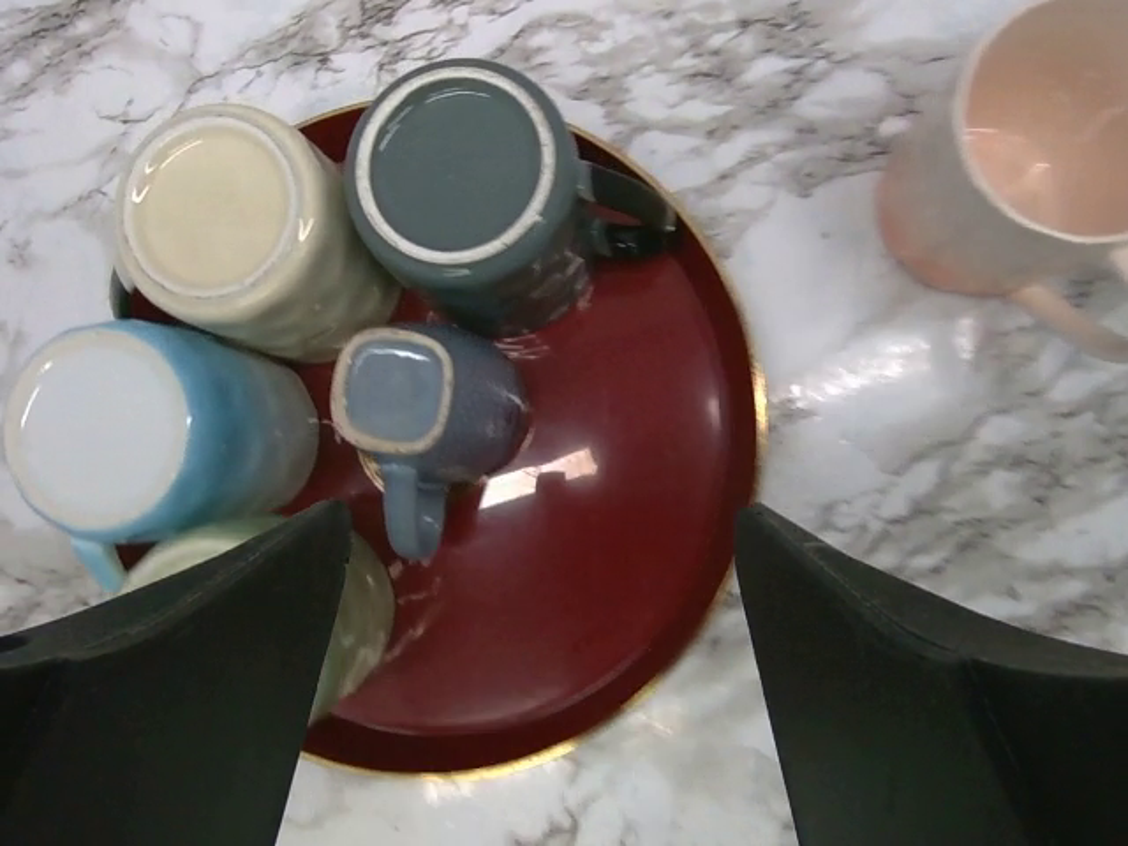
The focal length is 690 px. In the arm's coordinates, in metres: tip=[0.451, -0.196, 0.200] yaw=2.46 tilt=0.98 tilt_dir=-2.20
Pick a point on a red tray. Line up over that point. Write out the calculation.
Red tray: pixel (577, 571)
Spot straight below the gripper: (583, 510)
Offset right in the image ≈ -0.003 m
Offset up in the image ≈ -0.028 m
Image right, in the arm's axes = (cos(yaw), sin(yaw)) = (cos(2.46), sin(2.46)) = (-0.777, 0.630)
Image up, in the arm's axes = (-sin(yaw), cos(yaw)) = (-0.630, -0.777)
Move = offset right × image right + offset up × image up = -0.003 × (-0.777, 0.630) + (-0.028) × (-0.630, -0.777) = (0.020, 0.020) m
Target = tip + move = (0.451, -0.196) + (0.020, 0.020) = (0.471, -0.176) m
Distance to move = √(0.020² + 0.020²) = 0.028 m
Lined up to begin with (within 0.02 m)? 0.028 ≥ 0.02, so no
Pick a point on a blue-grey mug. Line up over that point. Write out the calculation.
Blue-grey mug: pixel (471, 194)
Spot straight below the gripper: (583, 510)
Offset right in the image ≈ -0.033 m
Offset up in the image ≈ 0.110 m
Image right, in the arm's axes = (cos(yaw), sin(yaw)) = (cos(2.46), sin(2.46)) = (-0.777, 0.630)
Image up, in the arm's axes = (-sin(yaw), cos(yaw)) = (-0.630, -0.777)
Move = offset right × image right + offset up × image up = -0.033 × (-0.777, 0.630) + 0.110 × (-0.630, -0.777) = (-0.044, -0.106) m
Target = tip + move = (0.451, -0.196) + (-0.044, -0.106) = (0.407, -0.302) m
Distance to move = √((-0.044)² + (-0.106)²) = 0.115 m
Lined up to begin with (within 0.02 m)? 0.115 ≥ 0.02, so no
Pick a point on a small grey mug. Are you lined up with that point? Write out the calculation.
Small grey mug: pixel (429, 397)
Spot straight below the gripper: (583, 510)
Offset right in the image ≈ -0.047 m
Offset up in the image ≈ 0.039 m
Image right, in the arm's axes = (cos(yaw), sin(yaw)) = (cos(2.46), sin(2.46)) = (-0.777, 0.630)
Image up, in the arm's axes = (-sin(yaw), cos(yaw)) = (-0.630, -0.777)
Move = offset right × image right + offset up × image up = -0.047 × (-0.777, 0.630) + 0.039 × (-0.630, -0.777) = (0.012, -0.060) m
Target = tip + move = (0.451, -0.196) + (0.012, -0.060) = (0.463, -0.256) m
Distance to move = √(0.012² + (-0.060)²) = 0.061 m
Lined up (within 0.02 m)? 0.061 ≥ 0.02, so no
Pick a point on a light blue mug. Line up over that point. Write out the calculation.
Light blue mug: pixel (147, 430)
Spot straight below the gripper: (583, 510)
Offset right in the image ≈ -0.148 m
Offset up in the image ≈ 0.029 m
Image right, in the arm's axes = (cos(yaw), sin(yaw)) = (cos(2.46), sin(2.46)) = (-0.777, 0.630)
Image up, in the arm's axes = (-sin(yaw), cos(yaw)) = (-0.630, -0.777)
Move = offset right × image right + offset up × image up = -0.148 × (-0.777, 0.630) + 0.029 × (-0.630, -0.777) = (0.097, -0.116) m
Target = tip + move = (0.451, -0.196) + (0.097, -0.116) = (0.548, -0.312) m
Distance to move = √(0.097² + (-0.116)²) = 0.151 m
Lined up to begin with (within 0.02 m)? 0.151 ≥ 0.02, so no
